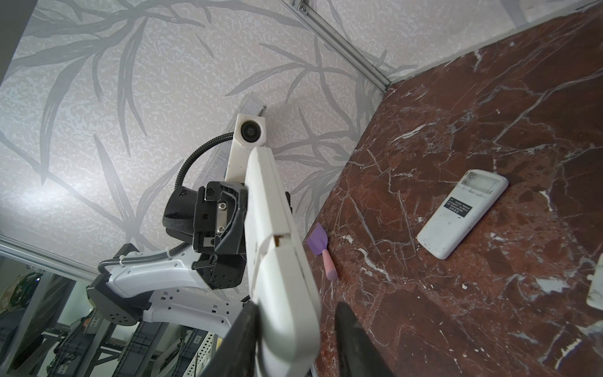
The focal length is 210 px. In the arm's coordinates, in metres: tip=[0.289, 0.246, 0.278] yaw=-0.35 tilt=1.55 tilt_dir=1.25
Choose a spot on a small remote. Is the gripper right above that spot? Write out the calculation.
Small remote: pixel (480, 187)
Where the gripper would land: below the picture
Gap right in the picture ≈ 0.111 m
Gap up in the picture ≈ 0.206 m
Picture right, in the arm's axes = (cos(yaw), sin(yaw)) = (cos(-0.35), sin(-0.35)) = (0.939, -0.343)
Picture up, in the arm's axes = (-sin(yaw), cos(yaw)) = (0.343, 0.939)
Move = gap right × picture right + gap up × picture up = 0.111 × (0.939, -0.343) + 0.206 × (0.343, 0.939) = (0.175, 0.155) m
New position = tip + move = (0.289, 0.246) + (0.175, 0.155) = (0.464, 0.401) m
Distance to move = √(0.175² + 0.155²) = 0.234 m
Lined up (within 0.02 m)? 0.234 ≥ 0.02, so no
